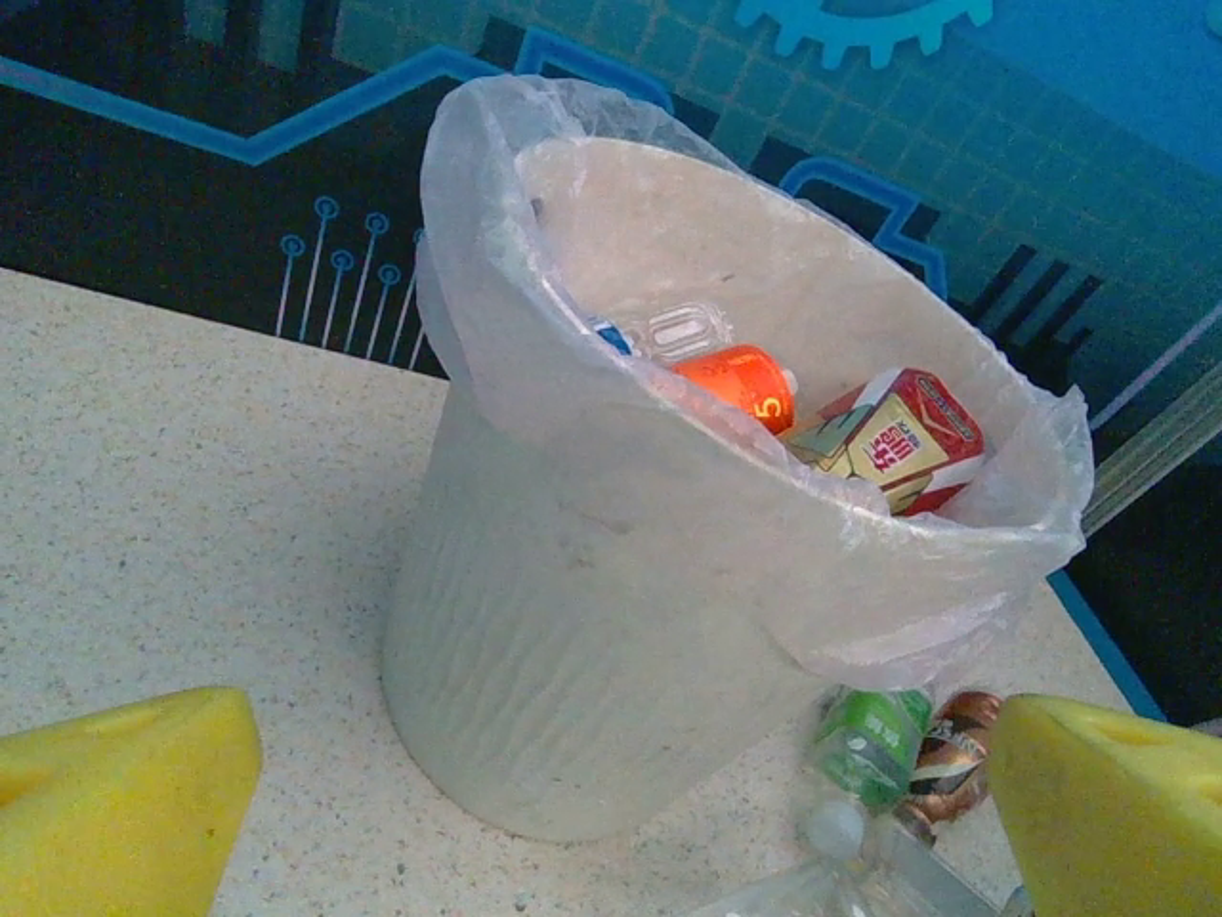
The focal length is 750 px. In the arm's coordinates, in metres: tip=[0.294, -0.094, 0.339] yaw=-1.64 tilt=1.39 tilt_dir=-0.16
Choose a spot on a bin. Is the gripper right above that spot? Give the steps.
Bin: at (575, 652)
Where the gripper would land: below the image
Gap right in the image ≈ 0.047 m
Gap up in the image ≈ 0.123 m
Image right, in the arm's axes = (cos(yaw), sin(yaw)) = (cos(-1.64), sin(-1.64)) = (-0.069, -0.998)
Image up, in the arm's axes = (-sin(yaw), cos(yaw)) = (0.998, -0.069)
Move = gap right * image right + gap up * image up = 0.047 * (-0.069, -0.998) + 0.123 * (0.998, -0.069) = (0.120, -0.055) m
Target = tip + move = (0.294, -0.094) + (0.120, -0.055) = (0.414, -0.149) m
Length of the move = sqrt(0.120^2 + (-0.055)^2) = 0.132 m
Lined up (within 0.02 m)? 0.132 >= 0.02, so no
